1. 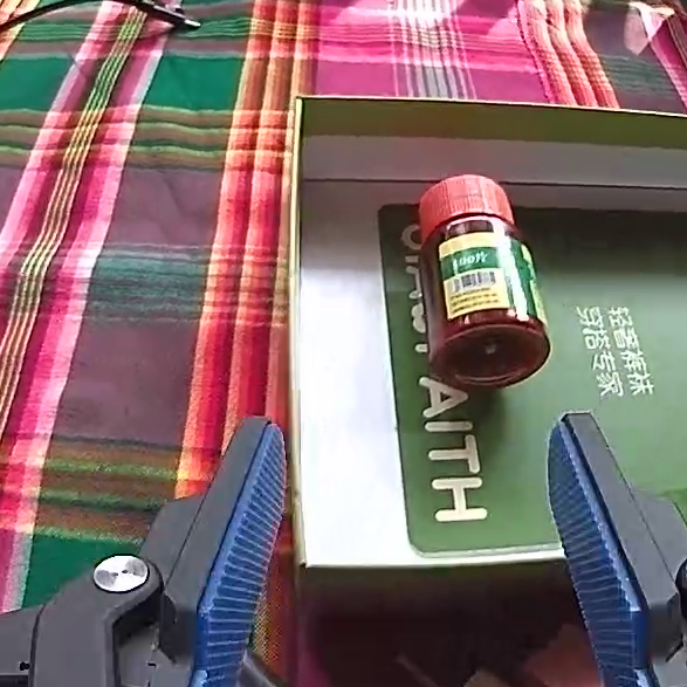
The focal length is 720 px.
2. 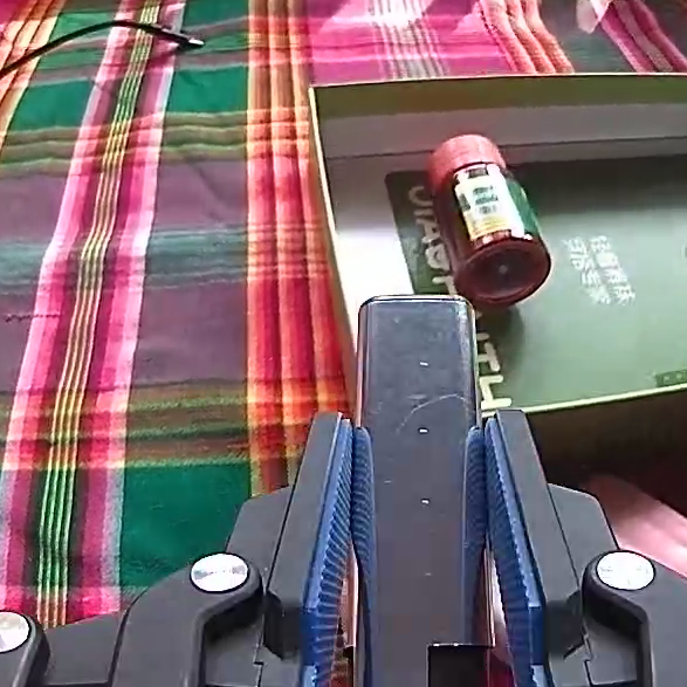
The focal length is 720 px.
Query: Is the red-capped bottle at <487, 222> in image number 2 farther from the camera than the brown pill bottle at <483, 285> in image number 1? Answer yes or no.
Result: yes
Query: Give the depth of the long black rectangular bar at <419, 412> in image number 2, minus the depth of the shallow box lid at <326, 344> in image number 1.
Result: -3.0 inches
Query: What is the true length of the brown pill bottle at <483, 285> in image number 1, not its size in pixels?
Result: approx. 2.4 inches
